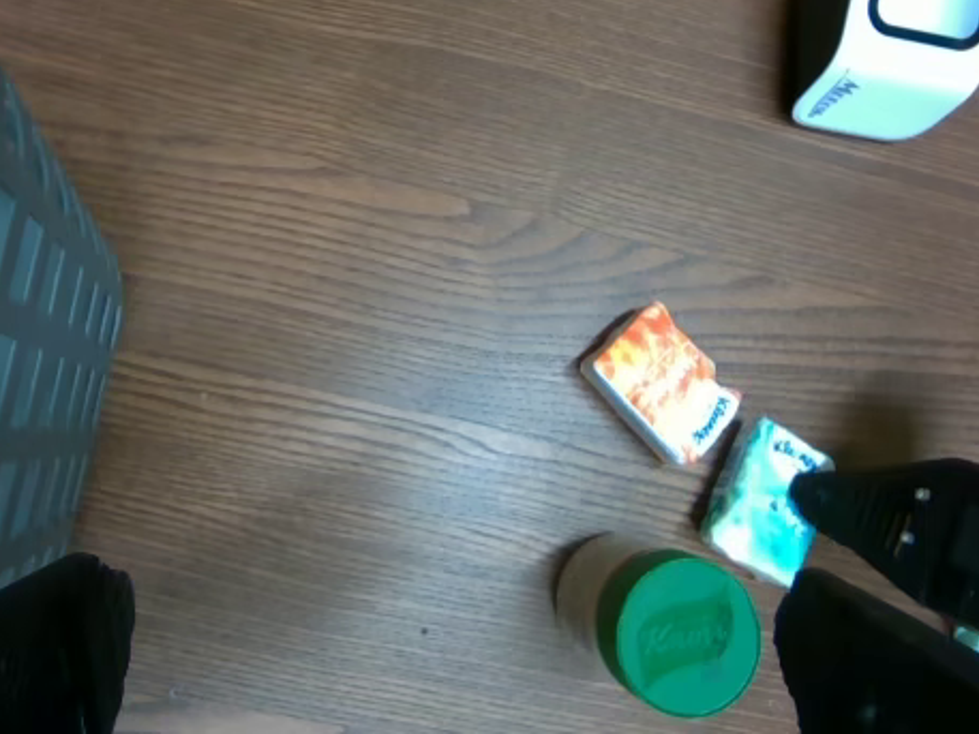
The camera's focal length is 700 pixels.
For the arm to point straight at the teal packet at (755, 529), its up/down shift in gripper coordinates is 17 centimeters down.
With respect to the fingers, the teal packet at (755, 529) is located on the right.
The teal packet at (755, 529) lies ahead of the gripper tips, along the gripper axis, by 21 centimeters.
